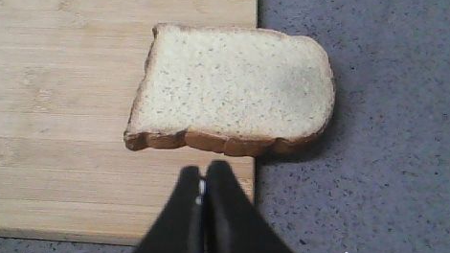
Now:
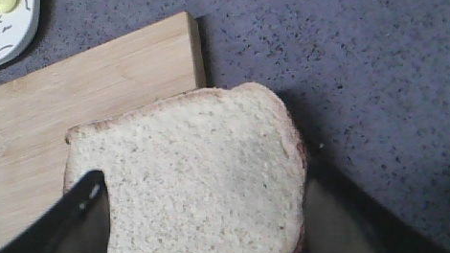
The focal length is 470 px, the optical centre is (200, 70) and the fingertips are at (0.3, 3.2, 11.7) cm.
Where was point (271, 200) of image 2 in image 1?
[308, 102]
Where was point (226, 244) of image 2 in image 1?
[272, 117]
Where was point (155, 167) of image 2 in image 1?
[226, 63]
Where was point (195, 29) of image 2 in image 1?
[257, 1]
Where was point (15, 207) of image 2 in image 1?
[88, 63]
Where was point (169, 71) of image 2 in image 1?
[236, 18]
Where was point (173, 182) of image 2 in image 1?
[239, 75]
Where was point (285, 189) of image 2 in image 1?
[319, 98]
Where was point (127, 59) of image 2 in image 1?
[202, 0]
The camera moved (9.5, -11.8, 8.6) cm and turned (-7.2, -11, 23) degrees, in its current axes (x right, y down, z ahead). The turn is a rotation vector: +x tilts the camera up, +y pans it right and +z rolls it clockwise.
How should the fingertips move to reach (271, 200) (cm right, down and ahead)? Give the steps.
Same point in image 1: (308, 102)
Lens distortion: small
With the camera's turn undone = (308, 102) rotated by (7.2, 11, -23) degrees = (399, -22)
Parallax in y = -22 − 200 = -222 px
Pixels from centre = -22 − 70 = -92 px
Depth = (focal length × move down − pixels from centre × move ahead) / parallax = (470 × (-11.8) − (-92) × 8.6) / (-222) = (-5546 − (-791.2)) / (-222) = -4754.8 / (-222) = 21.4 cm
Right of the camera = (x − centre x) × depth / focal length = (271 − 200) × 21.4 / 470 = 3.2 cm
Down from the camera = (y − centre y) × depth / focal length = (200 − 70) × 21.4 / 470 = 5.9 cm
Offset = (right, down, depth) − fingertips = (3.2, 5.9, 21.4) − (0.3, 3.2, 11.7) = (2.9, 2.7, 9.7) cm
Is that point where the fingertips would close? no
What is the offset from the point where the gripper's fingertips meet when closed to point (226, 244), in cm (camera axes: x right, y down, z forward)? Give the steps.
Same point in image 1: (272, 117)
Lens distortion: small
With the camera's turn undone = (272, 117) rotated by (7.2, 11, -23) degrees = (367, 8)
Parallax in y = 8 − 244 = -236 px
Pixels from centre = 8 − 70 = -62 px
Depth = (focal length × move down − pixels from centre × move ahead) / parallax = (470 × (-11.8) − (-62) × 8.6) / (-236) = (-5546 − (-533.2)) / (-236) = -5012.8 / (-236) = 21.2 cm
Right of the camera = (x − centre x) × depth / focal length = (226 − 200) × 21.2 / 470 = 1.2 cm
Down from the camera = (y − centre y) × depth / focal length = (244 − 70) × 21.2 / 470 = 7.8 cm
Offset = (right, down, depth) − fingertips = (1.2, 7.8, 21.2) − (0.3, 3.2, 11.7) = (0.9, 4.6, 9.5) cm
Is that point where the fingertips would close? no
